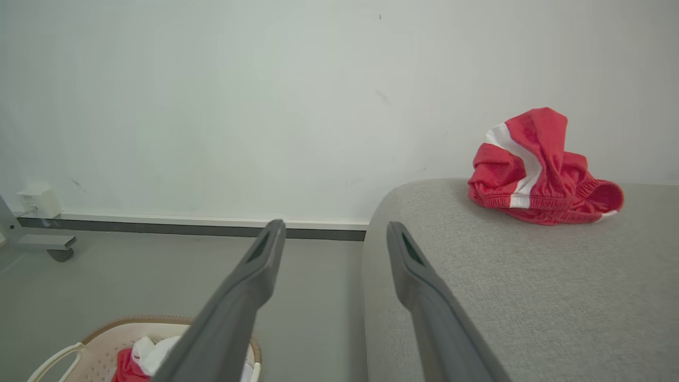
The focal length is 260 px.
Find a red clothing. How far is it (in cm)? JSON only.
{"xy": [533, 182], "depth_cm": 27.8}
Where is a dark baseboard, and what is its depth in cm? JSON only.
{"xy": [180, 229], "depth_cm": 84.1}
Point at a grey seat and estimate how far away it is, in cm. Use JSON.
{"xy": [564, 289], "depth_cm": 22.7}
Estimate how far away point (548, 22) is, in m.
0.51
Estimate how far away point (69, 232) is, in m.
0.84
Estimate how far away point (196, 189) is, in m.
0.77
